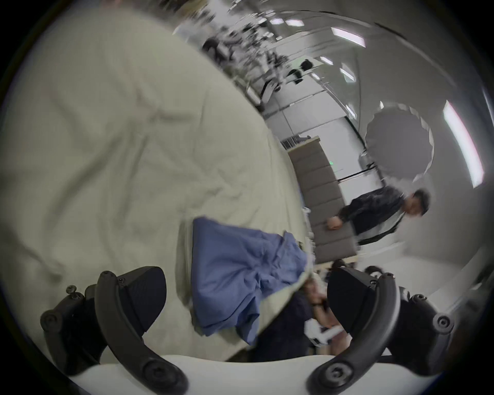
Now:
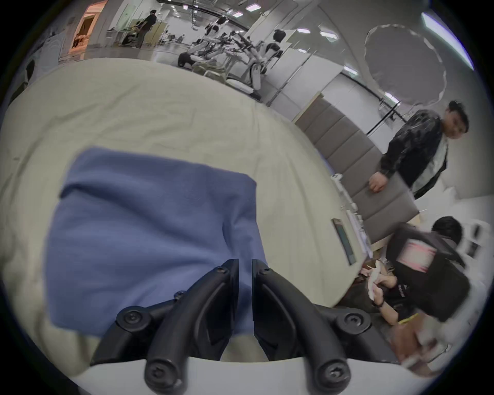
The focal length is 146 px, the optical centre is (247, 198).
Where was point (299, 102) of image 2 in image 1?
[293, 126]
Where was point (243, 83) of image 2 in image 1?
[255, 92]
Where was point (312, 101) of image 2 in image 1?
[308, 142]
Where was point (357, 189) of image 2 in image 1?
[317, 222]
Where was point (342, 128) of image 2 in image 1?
[323, 174]
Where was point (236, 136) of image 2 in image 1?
[266, 176]
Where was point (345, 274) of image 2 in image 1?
[300, 277]
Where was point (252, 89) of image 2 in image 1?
[260, 100]
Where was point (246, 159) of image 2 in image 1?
[271, 197]
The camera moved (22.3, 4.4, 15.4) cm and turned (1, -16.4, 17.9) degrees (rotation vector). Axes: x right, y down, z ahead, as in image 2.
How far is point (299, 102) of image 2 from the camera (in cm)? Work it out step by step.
In image 1: (293, 126)
Lens distortion: too large to triangulate
Depth ≈ 232.2 cm
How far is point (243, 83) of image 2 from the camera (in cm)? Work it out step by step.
In image 1: (255, 92)
Lens distortion: too large to triangulate
Depth ≈ 197.7 cm
